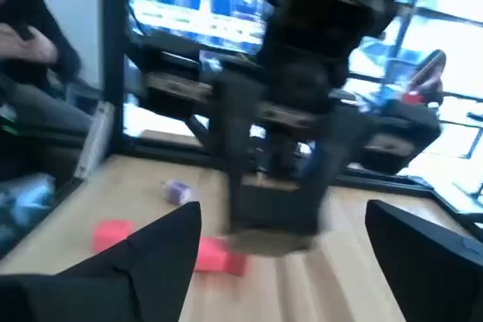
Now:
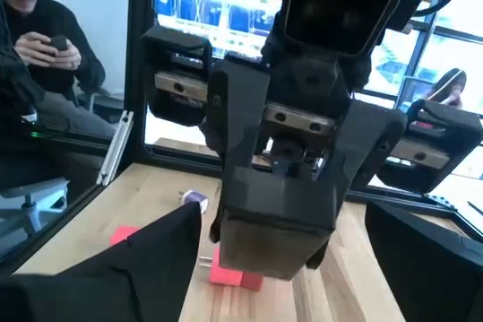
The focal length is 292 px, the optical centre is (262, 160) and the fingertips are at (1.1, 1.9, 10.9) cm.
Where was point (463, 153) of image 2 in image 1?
[424, 144]
